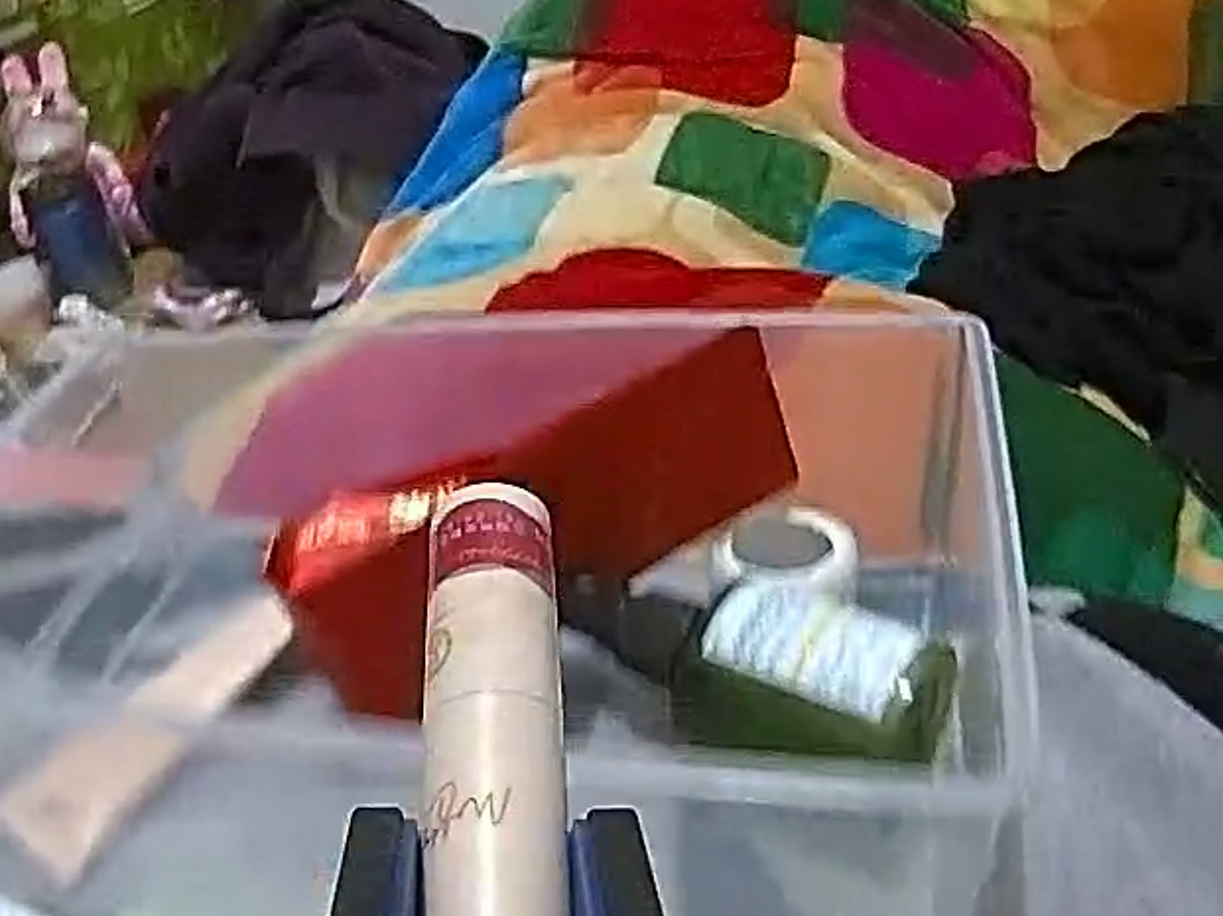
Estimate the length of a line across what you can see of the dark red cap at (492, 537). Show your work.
Actual size ≈ 1.4 cm
Edges: (431, 533), (551, 541)
Size in pixels = √((551 - 431)² + (541 - 533)²) = 120 px
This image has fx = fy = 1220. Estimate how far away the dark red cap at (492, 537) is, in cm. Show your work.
Distance from the camera = focal length · actual size / size in pixels = 1220 · 1.4 / 120 = 14.2 cm
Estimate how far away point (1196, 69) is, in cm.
67.0
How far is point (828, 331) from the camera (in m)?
0.293
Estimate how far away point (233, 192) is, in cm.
103.5
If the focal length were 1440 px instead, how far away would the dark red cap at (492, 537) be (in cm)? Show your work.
Distance from the camera = focal length · actual size / size in pixels = 1440 · 1.4 / 120 = 16.8 cm
